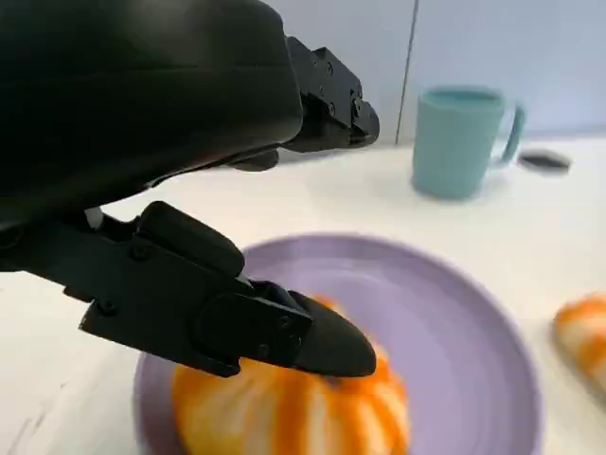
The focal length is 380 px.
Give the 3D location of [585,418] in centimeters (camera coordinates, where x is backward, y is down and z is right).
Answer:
(-19.0, 9.8, 14.3)

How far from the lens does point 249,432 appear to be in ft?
0.47

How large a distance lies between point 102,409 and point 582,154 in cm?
58.2

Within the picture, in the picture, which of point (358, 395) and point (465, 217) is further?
point (465, 217)

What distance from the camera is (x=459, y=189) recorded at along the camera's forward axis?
374mm

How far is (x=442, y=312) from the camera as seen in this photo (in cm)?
23.7

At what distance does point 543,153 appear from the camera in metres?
0.49

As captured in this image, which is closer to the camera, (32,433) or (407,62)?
(32,433)

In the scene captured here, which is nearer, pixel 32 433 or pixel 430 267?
pixel 32 433

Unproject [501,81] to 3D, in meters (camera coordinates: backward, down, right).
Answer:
(-0.478, -0.192, 0.250)

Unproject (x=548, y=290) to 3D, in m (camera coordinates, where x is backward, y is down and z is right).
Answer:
(-0.270, 0.045, 0.176)

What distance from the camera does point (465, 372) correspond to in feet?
0.67

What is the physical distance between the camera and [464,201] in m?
0.38

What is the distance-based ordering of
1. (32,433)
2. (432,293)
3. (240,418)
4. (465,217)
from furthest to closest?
(465,217), (432,293), (32,433), (240,418)

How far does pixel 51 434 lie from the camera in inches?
7.43

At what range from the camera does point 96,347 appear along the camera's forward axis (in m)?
0.23

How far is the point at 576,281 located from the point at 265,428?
0.856 feet

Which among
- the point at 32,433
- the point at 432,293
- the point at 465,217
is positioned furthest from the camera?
the point at 465,217

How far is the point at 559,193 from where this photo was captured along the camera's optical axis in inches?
15.55

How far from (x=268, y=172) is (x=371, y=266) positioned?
0.710 ft

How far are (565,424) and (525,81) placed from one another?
443 millimetres

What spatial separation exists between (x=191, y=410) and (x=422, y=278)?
0.17 m

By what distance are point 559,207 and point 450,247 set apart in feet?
0.48
